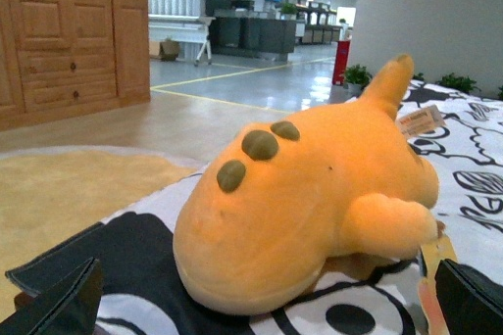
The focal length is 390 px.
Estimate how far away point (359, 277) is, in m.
0.31
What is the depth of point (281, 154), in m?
0.24
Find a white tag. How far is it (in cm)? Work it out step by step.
Position in the image: (427, 119)
Endpoints: (415, 110), (424, 132)
Size in pixels = √((424 − 415)² + (132 − 110)²) = 24 px
True size ≈ 2.0 cm
Distance from the camera = focal length × true size / size in pixels = 390 × 2.0 / 24 = 32.5 cm
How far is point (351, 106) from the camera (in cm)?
32.2
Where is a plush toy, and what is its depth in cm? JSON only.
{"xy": [309, 187], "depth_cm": 25.1}
